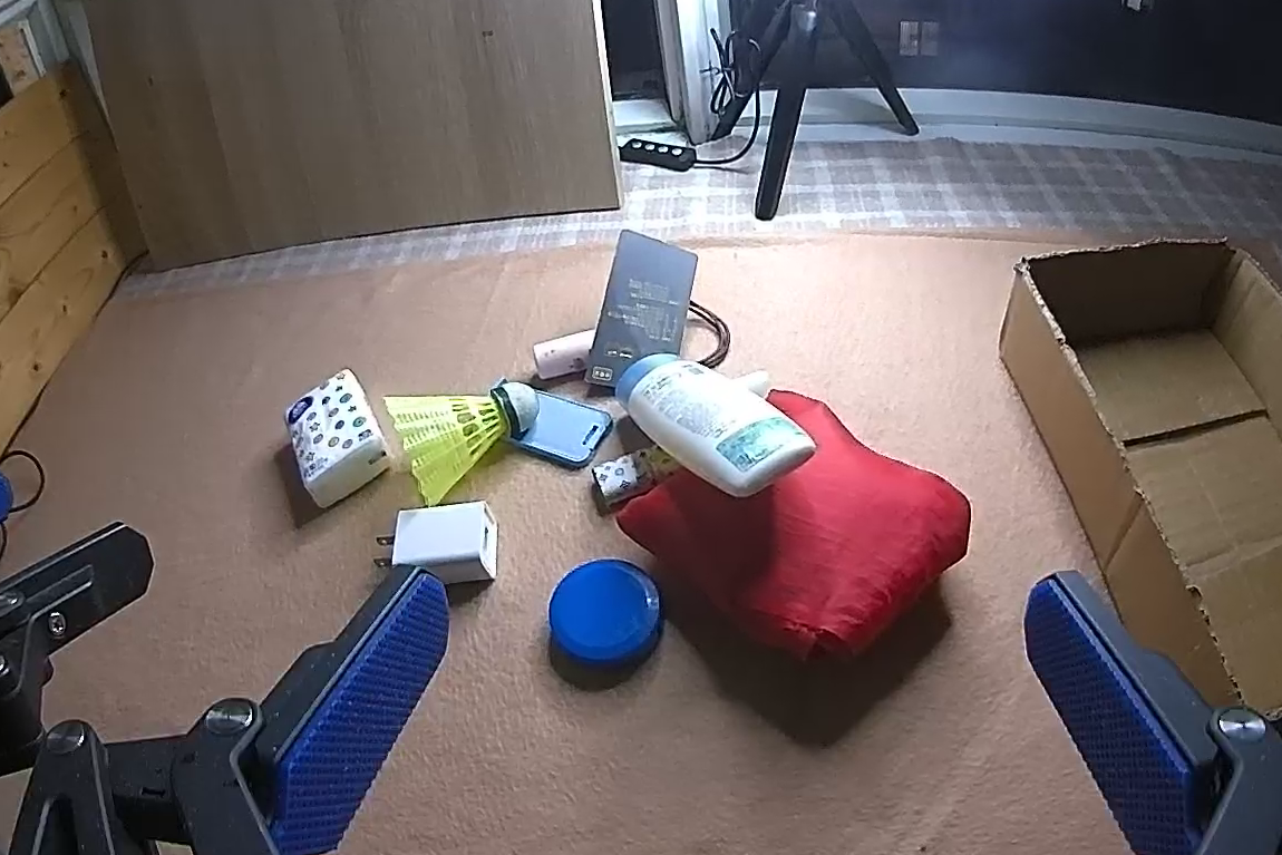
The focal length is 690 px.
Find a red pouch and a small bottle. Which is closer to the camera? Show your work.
Red pouch: at (814, 564), depth ≈ 25.7 cm
Small bottle: at (696, 413), depth ≈ 28.4 cm
Comparison: 25.7 < 28.4
Answer: red pouch
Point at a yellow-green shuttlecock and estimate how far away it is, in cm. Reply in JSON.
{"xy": [448, 434], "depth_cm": 31.9}
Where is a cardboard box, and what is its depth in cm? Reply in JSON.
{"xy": [1260, 528], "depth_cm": 27.5}
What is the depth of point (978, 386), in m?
0.366
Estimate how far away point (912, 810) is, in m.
0.220
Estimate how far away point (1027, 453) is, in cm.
33.3
